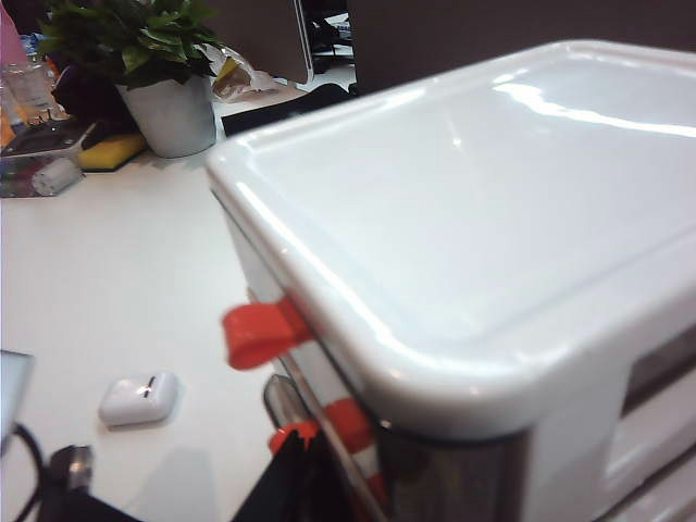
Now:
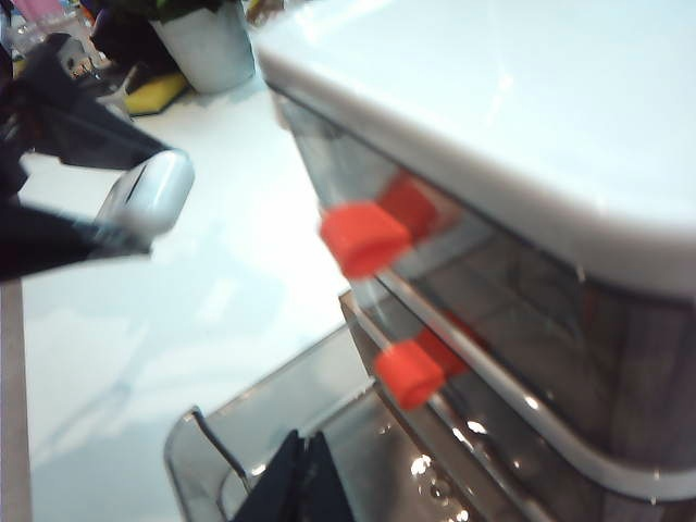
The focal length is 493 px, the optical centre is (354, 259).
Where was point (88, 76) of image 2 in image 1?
[44, 127]
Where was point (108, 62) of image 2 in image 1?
[66, 115]
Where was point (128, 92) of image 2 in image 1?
[84, 148]
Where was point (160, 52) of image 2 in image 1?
[122, 112]
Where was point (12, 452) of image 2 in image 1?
out of view
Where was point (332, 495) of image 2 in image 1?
on the gripper
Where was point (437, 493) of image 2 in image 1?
out of view
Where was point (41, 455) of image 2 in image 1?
out of view
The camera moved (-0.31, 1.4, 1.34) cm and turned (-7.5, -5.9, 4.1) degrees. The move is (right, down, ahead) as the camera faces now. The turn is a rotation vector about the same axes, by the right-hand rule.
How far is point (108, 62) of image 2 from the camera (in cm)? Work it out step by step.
In image 1: (66, 115)
Lens distortion: small
Without the rotation = (66, 115) rotated by (7.5, 5.9, -4.1) degrees = (108, 71)
Shift in y = 71 - 62 = 9 px, too small to triangulate
Estimated depth ≈ 104.5 cm
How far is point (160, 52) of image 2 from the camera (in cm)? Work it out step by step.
In image 1: (122, 112)
Lens distortion: small
Without the rotation = (122, 112) rotated by (7.5, 5.9, -4.1) degrees = (160, 62)
Shift in y = 62 - 52 = 10 px
Pixels from centre = 62 - 259 = -197 px
Depth = (focal length * move down - pixels from centre * move ahead) / shift = (493 * 1.4 - (-197) * 1.34) / 10 = (690.2 - (-263.98)) / 10 = 954.18 / 10 = 95.4 cm
